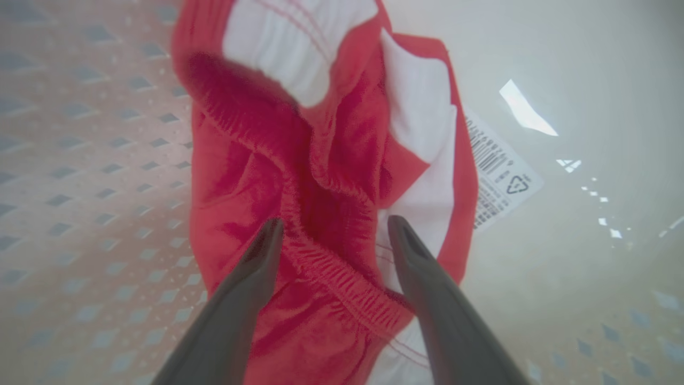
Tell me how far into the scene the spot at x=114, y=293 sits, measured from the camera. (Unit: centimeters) That's 13.6 cm.
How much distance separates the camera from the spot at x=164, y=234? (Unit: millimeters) Looks like 168 mm.
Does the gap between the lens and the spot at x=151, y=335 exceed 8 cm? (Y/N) Y
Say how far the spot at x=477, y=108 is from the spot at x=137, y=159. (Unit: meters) About 0.182 m apart.
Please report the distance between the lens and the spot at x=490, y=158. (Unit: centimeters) Maybe 14.4 cm.
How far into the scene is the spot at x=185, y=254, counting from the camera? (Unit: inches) Its depth is about 6.9 in.
